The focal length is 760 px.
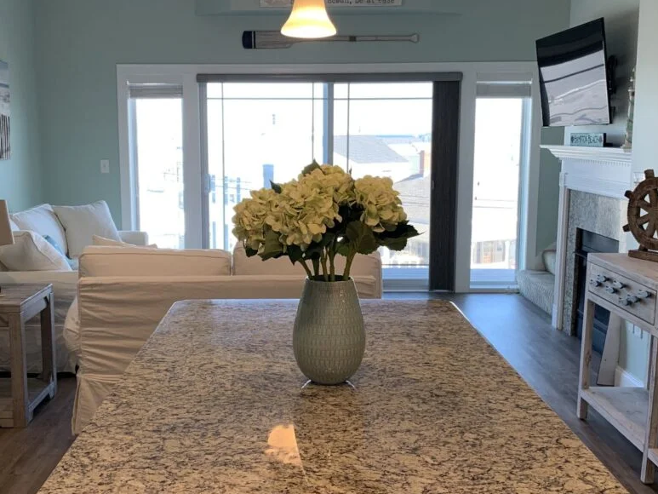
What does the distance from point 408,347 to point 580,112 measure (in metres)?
3.74

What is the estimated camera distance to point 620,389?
382 cm

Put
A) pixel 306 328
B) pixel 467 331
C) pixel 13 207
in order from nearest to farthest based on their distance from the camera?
pixel 306 328, pixel 467 331, pixel 13 207

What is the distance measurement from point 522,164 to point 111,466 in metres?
6.35

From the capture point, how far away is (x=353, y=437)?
4.42 ft

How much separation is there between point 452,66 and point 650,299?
4176mm

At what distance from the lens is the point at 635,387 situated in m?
3.90

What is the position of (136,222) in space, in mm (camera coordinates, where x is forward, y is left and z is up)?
(6965, 1775, 224)

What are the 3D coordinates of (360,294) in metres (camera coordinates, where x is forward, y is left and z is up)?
(3.20, -0.13, -0.20)

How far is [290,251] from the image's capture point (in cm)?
150

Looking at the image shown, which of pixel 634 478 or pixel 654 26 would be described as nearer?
pixel 634 478

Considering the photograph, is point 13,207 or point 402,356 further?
point 13,207

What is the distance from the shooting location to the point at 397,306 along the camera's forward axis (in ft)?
7.84

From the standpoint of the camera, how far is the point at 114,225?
642 centimetres

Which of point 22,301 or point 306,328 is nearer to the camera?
point 306,328

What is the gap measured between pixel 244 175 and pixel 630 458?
4.50 m

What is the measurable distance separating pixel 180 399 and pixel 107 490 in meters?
0.40

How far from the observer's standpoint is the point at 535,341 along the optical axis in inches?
215

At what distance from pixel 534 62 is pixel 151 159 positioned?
3.50m

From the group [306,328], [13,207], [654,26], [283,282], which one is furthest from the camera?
[13,207]

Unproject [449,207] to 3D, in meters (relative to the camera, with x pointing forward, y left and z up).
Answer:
(7.08, -1.09, 0.36)

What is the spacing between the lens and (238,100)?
6921 millimetres

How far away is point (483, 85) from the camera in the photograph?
22.7ft
